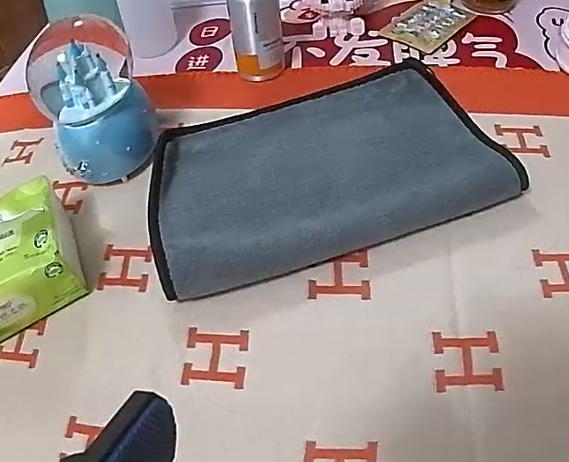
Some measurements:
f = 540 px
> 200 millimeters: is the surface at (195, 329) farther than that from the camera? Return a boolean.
True
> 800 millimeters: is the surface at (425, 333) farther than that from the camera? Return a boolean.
False
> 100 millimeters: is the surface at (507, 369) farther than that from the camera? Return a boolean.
True
